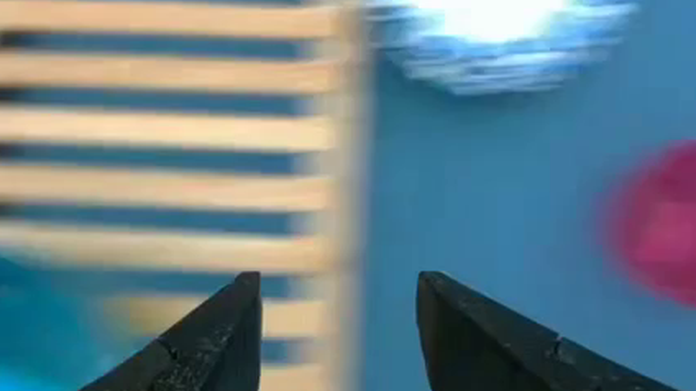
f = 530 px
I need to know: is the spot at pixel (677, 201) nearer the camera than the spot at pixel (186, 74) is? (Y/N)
N.
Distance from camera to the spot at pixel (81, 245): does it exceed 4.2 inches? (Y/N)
Y.
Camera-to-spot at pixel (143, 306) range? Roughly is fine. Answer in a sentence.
The spot at pixel (143, 306) sits 9 inches from the camera.
